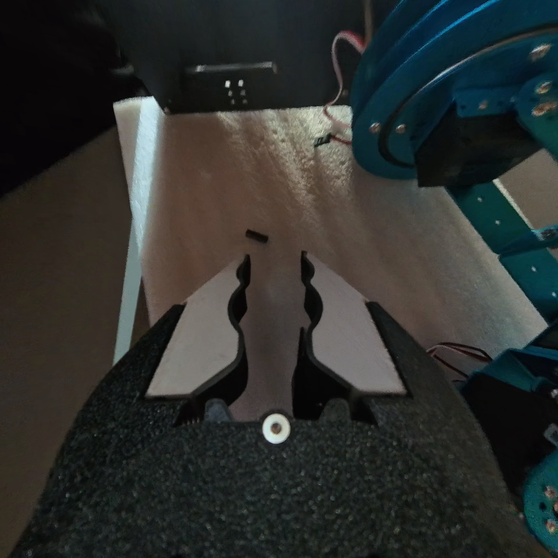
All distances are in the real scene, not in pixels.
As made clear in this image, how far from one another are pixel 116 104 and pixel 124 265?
0.15 meters

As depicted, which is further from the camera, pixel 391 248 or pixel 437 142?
pixel 391 248

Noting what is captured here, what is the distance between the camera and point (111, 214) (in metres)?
0.17

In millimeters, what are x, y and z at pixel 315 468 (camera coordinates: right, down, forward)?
(7, 37, 45)

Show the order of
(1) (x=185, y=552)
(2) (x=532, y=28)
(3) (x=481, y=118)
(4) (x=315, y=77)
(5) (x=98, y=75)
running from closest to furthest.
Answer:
(1) (x=185, y=552), (2) (x=532, y=28), (3) (x=481, y=118), (4) (x=315, y=77), (5) (x=98, y=75)

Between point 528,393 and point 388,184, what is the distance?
15.0cm

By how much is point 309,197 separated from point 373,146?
54 millimetres

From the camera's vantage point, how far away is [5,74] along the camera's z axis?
0.19 m

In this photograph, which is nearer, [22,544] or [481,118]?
[22,544]

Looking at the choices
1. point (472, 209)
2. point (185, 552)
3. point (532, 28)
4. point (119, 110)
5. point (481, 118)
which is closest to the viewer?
point (185, 552)

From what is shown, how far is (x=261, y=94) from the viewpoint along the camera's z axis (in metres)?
0.19

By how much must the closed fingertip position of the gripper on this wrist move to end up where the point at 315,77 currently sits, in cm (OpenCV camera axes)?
(2.7, -13.1, 1.8)

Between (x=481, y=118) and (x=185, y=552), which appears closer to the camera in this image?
(x=185, y=552)

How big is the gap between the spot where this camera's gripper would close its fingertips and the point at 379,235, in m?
0.08

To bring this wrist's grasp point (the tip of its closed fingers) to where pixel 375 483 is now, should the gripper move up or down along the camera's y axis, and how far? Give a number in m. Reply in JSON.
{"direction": "down", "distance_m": 0.053}

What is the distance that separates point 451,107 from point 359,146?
4.6 centimetres

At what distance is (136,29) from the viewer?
0.14 metres

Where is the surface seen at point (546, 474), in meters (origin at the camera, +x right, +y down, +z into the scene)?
(0.089, 0.065, 0.078)

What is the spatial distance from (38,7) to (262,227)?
259 millimetres

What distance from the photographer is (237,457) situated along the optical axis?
0.155 feet

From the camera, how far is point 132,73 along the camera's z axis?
22.7 cm

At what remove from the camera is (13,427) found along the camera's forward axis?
0.13m

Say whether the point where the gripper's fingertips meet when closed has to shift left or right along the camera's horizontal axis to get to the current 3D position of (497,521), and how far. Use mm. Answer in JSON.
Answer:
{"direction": "right", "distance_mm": 40}

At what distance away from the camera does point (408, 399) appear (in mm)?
61

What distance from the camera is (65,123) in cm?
20.4

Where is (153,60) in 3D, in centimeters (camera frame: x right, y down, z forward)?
(-8.3, -14.5, 15.5)

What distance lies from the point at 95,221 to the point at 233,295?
0.15 meters
